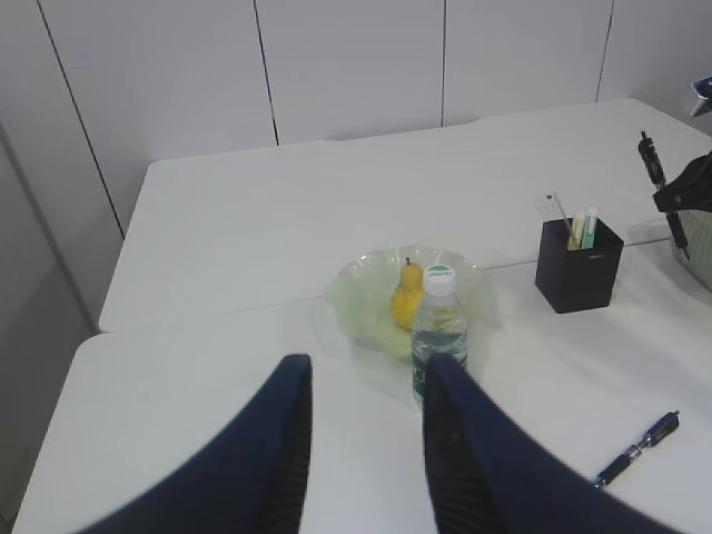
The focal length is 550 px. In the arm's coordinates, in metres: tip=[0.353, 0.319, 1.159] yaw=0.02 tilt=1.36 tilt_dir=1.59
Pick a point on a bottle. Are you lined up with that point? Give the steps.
Bottle: pixel (438, 325)
Where the gripper would land if it went straight down: below the image
Error right in the image ≈ 0.071 m
Error up in the image ≈ 0.331 m
Image right, in the arm's axes = (cos(yaw), sin(yaw)) = (cos(0.02), sin(0.02)) = (1.000, 0.020)
Image up, in the arm's axes = (-sin(yaw), cos(yaw)) = (-0.020, 1.000)
Move = error right * image right + error up * image up = 0.071 * (1.000, 0.020) + 0.331 * (-0.020, 1.000) = (0.064, 0.332) m
Goal = tip + move = (0.353, 0.319) + (0.064, 0.332) = (0.417, 0.651) m
Distance to move = sqrt(0.064^2 + 0.332^2) = 0.338 m
Lined up (within 0.02 m)? 0.338 >= 0.02, so no
